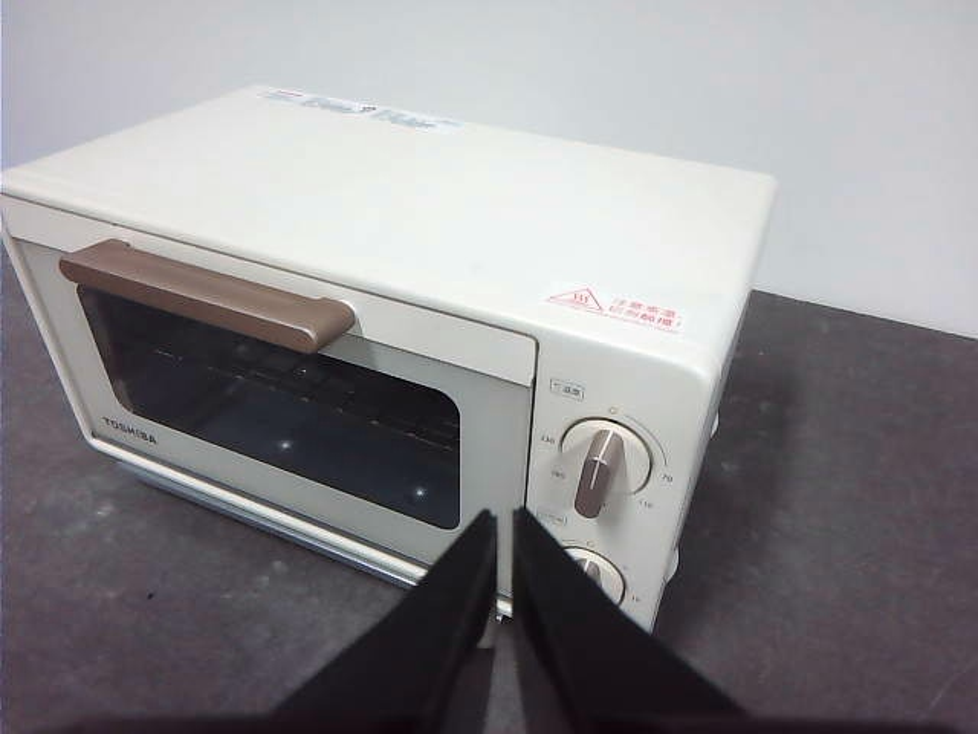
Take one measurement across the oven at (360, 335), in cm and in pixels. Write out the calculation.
Actual span ≈ 27.0 cm
Opposite edges: (323, 550), (399, 113)
Apparent span = √((399 − 323)² + (550 − 113)²) = 444 px
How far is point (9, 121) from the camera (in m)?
0.961
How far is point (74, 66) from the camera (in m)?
0.861
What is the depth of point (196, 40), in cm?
76.4
